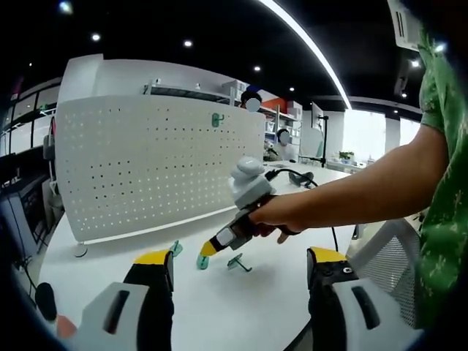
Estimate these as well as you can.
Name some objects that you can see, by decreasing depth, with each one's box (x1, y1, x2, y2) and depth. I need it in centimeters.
- metal shelf: [259, 106, 276, 118], 361.7 cm
- green potted plant: [339, 151, 354, 163], 323.4 cm
- metal shelf: [151, 86, 230, 105], 182.1 cm
- green plastic hook: [211, 113, 224, 127], 45.0 cm
- green plastic hook: [170, 240, 183, 257], 32.0 cm
- white pegboard: [56, 96, 265, 241], 30.9 cm
- green plastic hook: [227, 253, 252, 272], 30.8 cm
- green plastic hook: [197, 254, 209, 270], 29.4 cm

